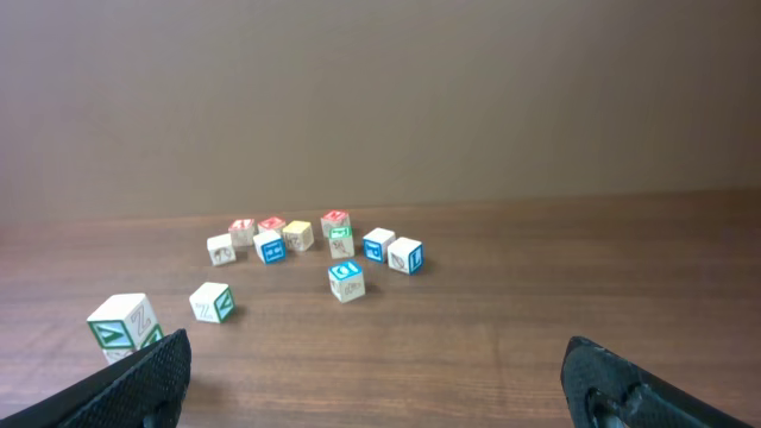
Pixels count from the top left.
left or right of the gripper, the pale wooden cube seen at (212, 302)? left
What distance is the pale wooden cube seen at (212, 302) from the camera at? 39.8 cm
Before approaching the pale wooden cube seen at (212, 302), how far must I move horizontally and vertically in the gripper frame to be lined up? left by 17.2 cm and down by 17.9 cm
